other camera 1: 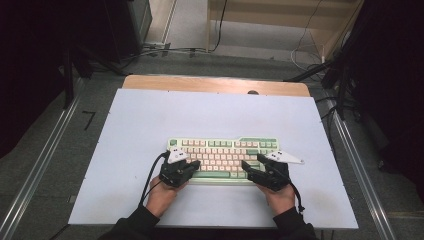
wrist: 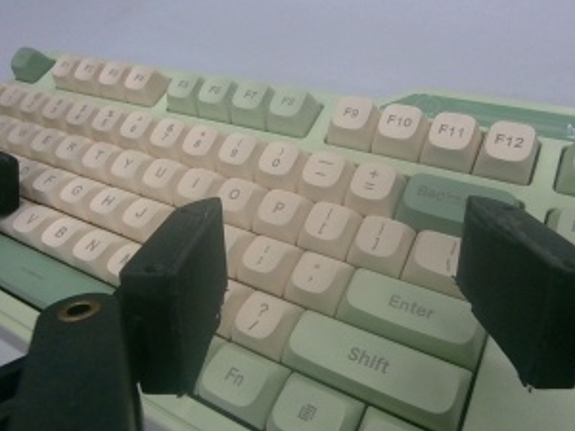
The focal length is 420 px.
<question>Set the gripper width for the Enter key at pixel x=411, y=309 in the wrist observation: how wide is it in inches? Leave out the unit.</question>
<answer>0.6</answer>
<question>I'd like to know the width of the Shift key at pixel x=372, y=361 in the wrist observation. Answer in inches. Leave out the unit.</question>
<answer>0.7</answer>
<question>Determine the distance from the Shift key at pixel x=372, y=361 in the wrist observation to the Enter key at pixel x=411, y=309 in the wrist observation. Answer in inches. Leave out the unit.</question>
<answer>0.7</answer>
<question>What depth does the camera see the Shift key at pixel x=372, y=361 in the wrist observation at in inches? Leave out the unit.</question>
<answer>4.4</answer>
